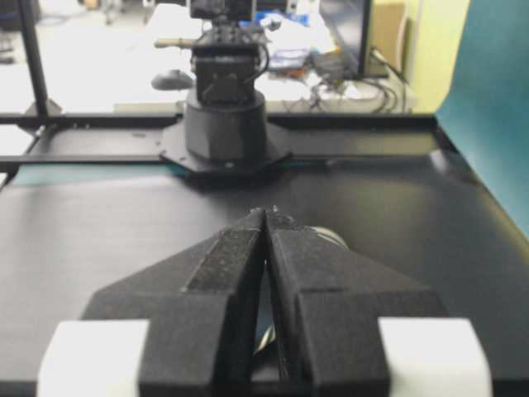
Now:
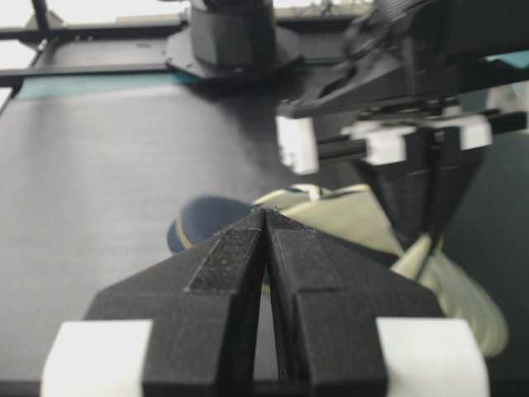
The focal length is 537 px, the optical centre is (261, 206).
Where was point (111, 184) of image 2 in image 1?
[100, 276]
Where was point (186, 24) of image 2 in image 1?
[181, 117]
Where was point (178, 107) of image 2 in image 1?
[170, 198]
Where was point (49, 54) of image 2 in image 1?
[46, 140]
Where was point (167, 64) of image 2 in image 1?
[161, 157]
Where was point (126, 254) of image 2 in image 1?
hidden
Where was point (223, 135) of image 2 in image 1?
[213, 229]
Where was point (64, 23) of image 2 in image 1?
[62, 111]
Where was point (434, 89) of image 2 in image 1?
moved
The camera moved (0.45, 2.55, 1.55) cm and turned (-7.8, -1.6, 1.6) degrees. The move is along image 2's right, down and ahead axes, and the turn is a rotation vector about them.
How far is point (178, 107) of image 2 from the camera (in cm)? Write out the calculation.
Match in image 1: (170, 198)
Lens distortion: small
Corrected for the turn = (170, 198) rotated by (7.8, 1.6, -1.6) degrees = (183, 127)
Disparity in y = 127 - 107 = 20 px
Pixels from centre = 127 - 206 = -79 px
Depth = (focal length × move down - pixels from centre × move ahead) / disparity = (537 × 2.55 - (-79) × 1.55) / 20 = (1369.35 - (-122.45)) / 20 = 1491.8 / 20 = 74.6 cm
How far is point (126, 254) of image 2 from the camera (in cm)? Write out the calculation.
Match in image 1: hidden, so can't triangulate
Depth ≈ 51.0 cm
